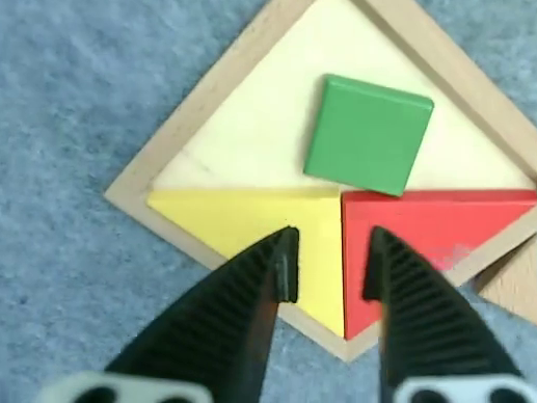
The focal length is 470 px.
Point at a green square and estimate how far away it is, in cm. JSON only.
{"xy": [366, 133], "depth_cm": 14.9}
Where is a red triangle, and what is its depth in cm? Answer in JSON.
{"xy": [424, 222], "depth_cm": 16.4}
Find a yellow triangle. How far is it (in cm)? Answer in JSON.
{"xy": [269, 216], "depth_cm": 16.5}
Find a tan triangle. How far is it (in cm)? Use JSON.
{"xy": [516, 284], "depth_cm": 17.6}
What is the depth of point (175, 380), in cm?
7.6
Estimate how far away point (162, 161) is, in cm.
15.8
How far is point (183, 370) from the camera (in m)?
0.08
